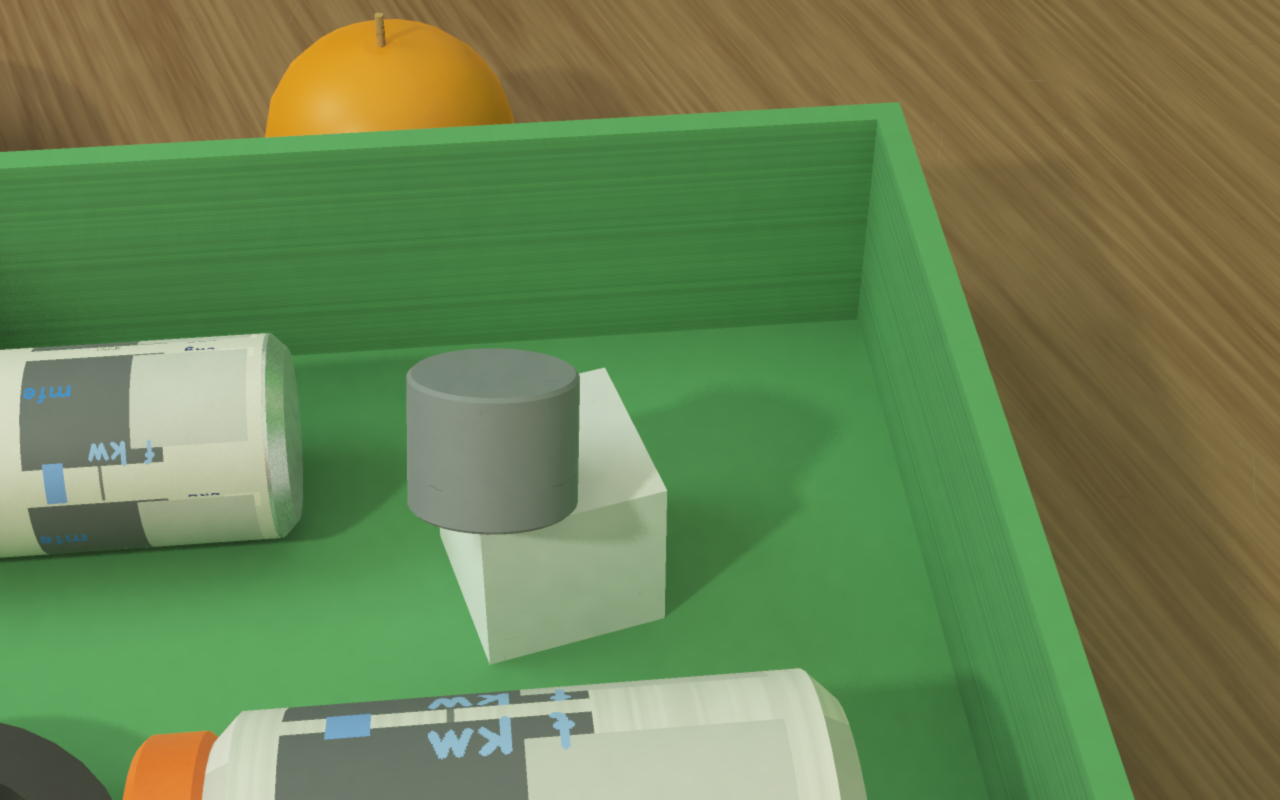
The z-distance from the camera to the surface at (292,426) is 0.525 meters.
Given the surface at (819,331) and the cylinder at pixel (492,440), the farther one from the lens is the surface at (819,331).
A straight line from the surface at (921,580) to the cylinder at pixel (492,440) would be 0.138 meters long.
